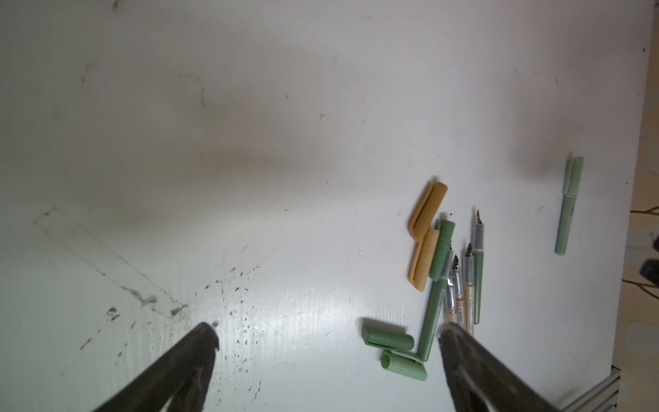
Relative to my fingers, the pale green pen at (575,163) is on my right.
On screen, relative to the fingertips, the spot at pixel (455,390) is lower.
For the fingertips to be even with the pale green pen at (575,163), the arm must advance 10.2 inches.
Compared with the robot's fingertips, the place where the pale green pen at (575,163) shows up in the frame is higher.
